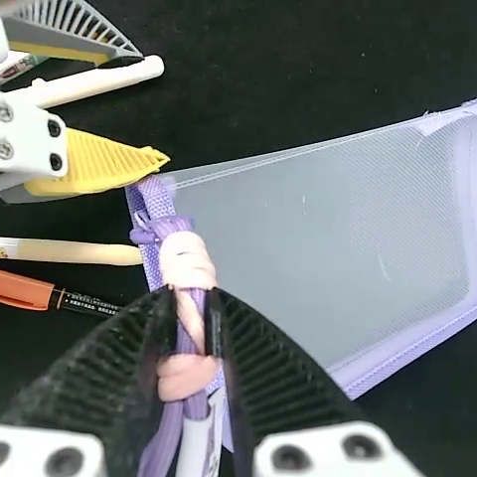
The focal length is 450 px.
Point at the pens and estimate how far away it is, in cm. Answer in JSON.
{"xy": [9, 284], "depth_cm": 22.1}
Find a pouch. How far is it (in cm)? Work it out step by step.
Position in the image: (332, 229)
Opposite edges: (328, 141), (385, 379)
Size in the image = √((385 − 328)² + (379 − 141)²) = 245 px
Real size ≈ 14.3 cm
Depth = focal length × real size ÷ size in the image = 450 × 14.3 ÷ 245 = 26.3 cm
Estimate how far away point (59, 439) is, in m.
0.074
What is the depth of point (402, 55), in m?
0.282
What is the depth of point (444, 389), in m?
0.279
